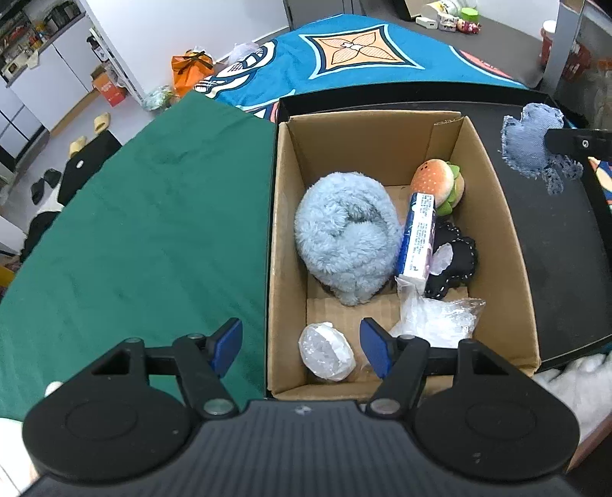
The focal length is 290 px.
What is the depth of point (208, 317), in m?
0.271
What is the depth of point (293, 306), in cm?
18.9
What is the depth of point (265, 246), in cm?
29.0
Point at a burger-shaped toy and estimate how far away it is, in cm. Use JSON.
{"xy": [438, 178], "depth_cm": 20.7}
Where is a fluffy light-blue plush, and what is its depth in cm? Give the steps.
Location: (347, 225)
Endpoints: (311, 273), (387, 194)
Apparent span = √((387 - 311)² + (273 - 194)²) = 110 px
True span ≈ 7.7 cm
Distance from the camera = focal length × true span / apparent span = 290 × 7.7 / 110 = 20.3 cm
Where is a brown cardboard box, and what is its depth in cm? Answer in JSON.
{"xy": [385, 145], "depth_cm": 22.6}
